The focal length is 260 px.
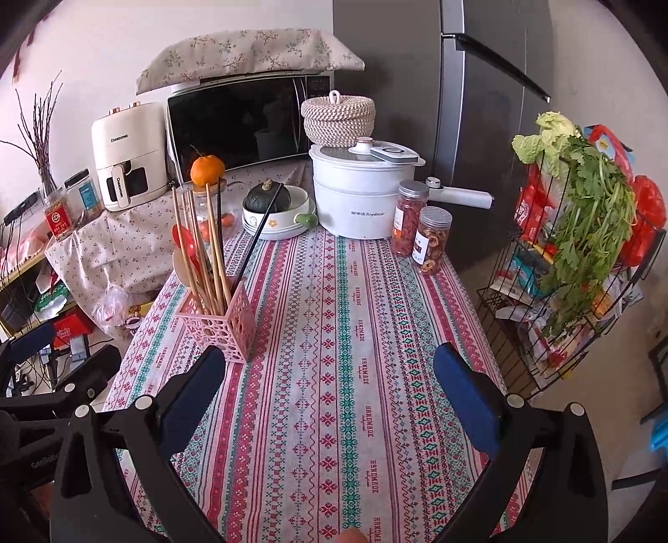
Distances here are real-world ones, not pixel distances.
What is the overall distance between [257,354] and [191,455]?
0.173 m

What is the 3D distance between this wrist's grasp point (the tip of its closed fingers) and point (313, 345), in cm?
23.6

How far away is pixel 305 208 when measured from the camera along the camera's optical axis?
53.4 cm

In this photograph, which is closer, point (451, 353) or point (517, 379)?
point (451, 353)

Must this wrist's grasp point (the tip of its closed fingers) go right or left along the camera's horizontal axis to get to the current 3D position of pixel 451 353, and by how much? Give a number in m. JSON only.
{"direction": "right", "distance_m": 0.050}

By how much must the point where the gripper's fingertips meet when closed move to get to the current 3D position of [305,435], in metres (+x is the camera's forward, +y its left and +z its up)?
(0.126, 0.028, -0.147)

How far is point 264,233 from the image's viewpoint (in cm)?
52.6

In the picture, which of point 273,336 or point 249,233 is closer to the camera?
point 273,336

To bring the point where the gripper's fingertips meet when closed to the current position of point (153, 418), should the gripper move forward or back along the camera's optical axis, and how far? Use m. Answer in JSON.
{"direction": "back", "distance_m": 0.070}

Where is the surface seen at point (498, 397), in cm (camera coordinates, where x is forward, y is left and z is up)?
(6.7, -5.8, -4.2)

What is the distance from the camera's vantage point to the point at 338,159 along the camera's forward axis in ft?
1.455

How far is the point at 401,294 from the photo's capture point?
1.416 feet

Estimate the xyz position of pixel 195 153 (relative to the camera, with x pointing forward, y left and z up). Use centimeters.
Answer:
(53.8, 34.1, 31.1)

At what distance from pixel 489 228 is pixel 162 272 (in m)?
1.156

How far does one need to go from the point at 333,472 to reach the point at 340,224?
44.2 cm

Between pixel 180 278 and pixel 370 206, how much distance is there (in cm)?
35.5

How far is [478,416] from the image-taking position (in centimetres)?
6.7

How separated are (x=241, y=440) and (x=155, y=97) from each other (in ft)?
2.764

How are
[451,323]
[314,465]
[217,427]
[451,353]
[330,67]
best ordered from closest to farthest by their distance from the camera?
1. [451,353]
2. [314,465]
3. [217,427]
4. [451,323]
5. [330,67]

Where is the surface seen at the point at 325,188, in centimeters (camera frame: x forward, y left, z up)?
(49.4, 0.7, 17.5)

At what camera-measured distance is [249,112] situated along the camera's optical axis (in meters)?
0.547

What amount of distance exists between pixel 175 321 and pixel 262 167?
508 mm

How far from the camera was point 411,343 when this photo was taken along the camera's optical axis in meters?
0.352

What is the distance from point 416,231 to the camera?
1.531 ft

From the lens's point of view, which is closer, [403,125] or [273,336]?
[273,336]

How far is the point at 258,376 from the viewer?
1.038 feet

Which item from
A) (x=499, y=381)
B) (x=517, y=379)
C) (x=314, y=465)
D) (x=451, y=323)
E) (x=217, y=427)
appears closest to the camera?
(x=314, y=465)
